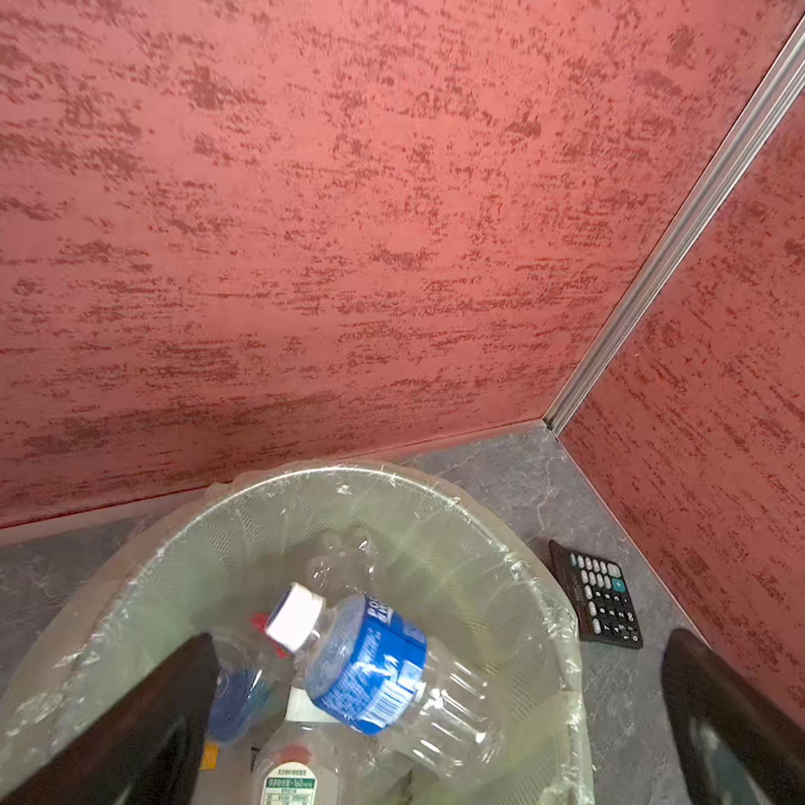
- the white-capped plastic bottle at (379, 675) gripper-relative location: 36mm left / 171mm down / 109mm forward.
